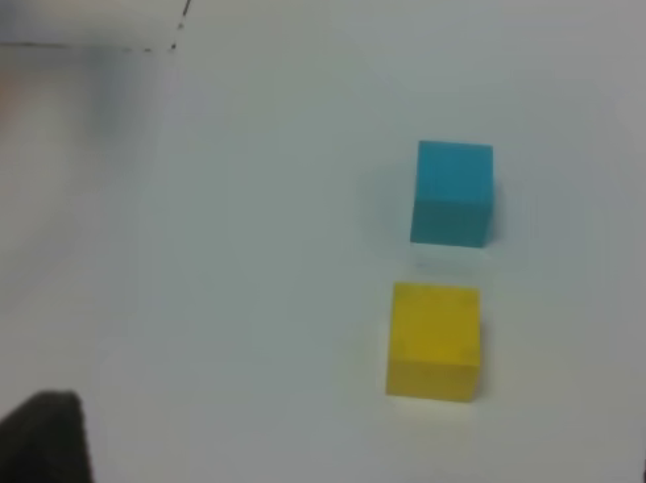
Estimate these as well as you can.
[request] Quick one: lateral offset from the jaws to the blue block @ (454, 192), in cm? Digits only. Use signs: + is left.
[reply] -6.9
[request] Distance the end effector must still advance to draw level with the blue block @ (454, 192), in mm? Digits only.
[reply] 292
